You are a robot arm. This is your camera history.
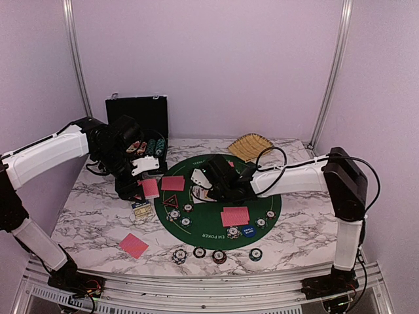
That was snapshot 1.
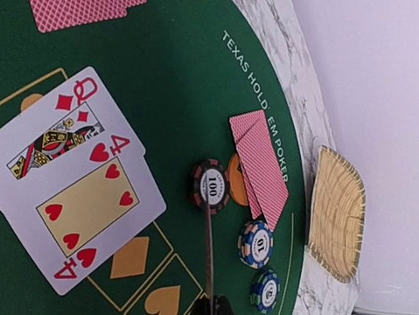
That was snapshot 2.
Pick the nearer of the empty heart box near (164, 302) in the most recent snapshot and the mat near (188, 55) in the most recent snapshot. empty heart box
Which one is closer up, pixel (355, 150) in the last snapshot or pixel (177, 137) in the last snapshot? pixel (177, 137) in the last snapshot
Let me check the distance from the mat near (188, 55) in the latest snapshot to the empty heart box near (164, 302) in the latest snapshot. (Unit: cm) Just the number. 17.7
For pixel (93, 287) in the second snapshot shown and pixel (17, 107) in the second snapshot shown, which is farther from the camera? pixel (93, 287) in the second snapshot shown
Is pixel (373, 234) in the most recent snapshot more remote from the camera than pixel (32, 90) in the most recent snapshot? yes
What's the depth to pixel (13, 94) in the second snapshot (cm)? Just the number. 12.5
